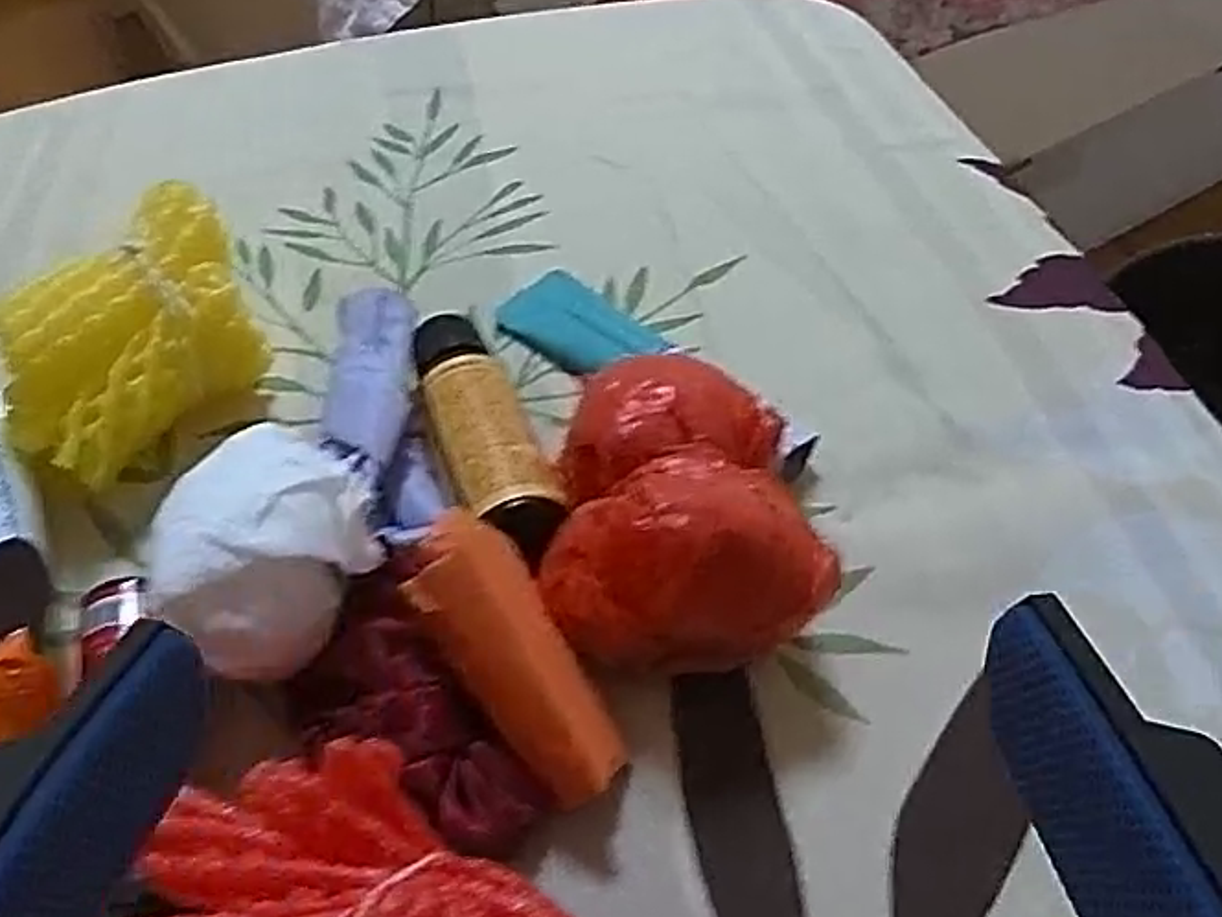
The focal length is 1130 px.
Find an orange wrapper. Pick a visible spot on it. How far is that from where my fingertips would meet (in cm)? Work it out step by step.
Where the fingertips would meet: pixel (581, 621), depth ≈ 13.1 cm
Orange wrapper: pixel (468, 588), depth ≈ 18.9 cm
Forward = object depth − fingertip depth = 18.9 − 13.1 = 5.8 cm
Right of the fingertips ≈ -1.9 cm
Down from the fingertips ≈ 1.0 cm
Total distance = √(forward² + right² + down²) = √(5.8² + (-1.9)² + 1.0²) = 6.2 cm
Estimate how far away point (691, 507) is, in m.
0.190
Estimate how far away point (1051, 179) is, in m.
1.208
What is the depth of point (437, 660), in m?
0.197
